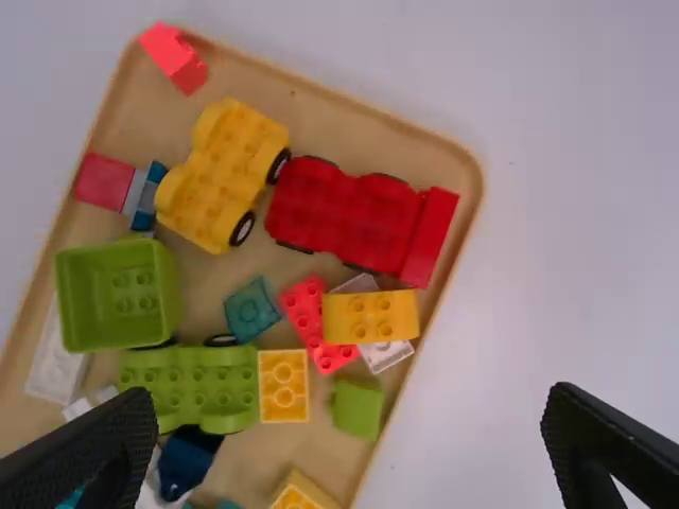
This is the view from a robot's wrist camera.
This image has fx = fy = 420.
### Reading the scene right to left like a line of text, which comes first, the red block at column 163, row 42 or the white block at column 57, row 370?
the red block

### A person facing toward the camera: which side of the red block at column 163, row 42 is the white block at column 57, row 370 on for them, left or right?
right

